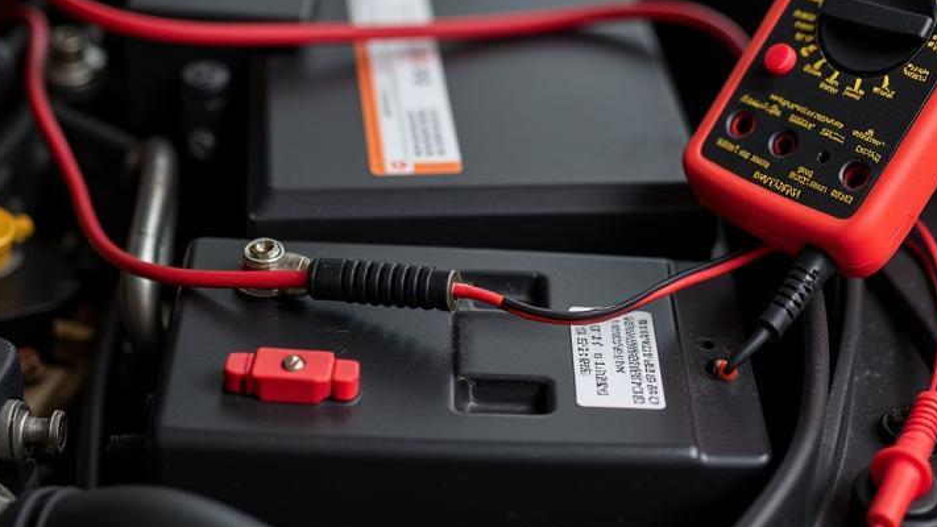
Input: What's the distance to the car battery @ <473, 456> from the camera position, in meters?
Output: around 0.676 m
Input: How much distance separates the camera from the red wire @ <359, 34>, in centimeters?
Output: around 85.5 cm
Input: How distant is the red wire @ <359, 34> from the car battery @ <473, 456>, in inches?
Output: around 9.1 in
